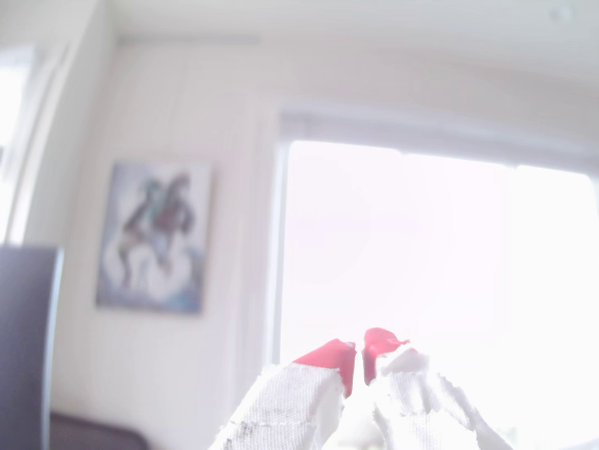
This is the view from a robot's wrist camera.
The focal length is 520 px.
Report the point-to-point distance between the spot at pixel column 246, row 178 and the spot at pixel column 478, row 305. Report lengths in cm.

About 53.7 cm.

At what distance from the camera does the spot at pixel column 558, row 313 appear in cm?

About 99.0 cm.

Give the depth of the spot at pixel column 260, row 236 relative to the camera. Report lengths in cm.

About 97.8 cm.

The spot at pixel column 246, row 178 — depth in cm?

About 102.1 cm.

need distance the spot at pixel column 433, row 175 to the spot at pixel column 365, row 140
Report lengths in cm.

About 16.6 cm.

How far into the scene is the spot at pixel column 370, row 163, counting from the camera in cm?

About 108.9 cm.

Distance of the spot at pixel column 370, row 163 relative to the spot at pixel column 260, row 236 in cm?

About 29.4 cm.

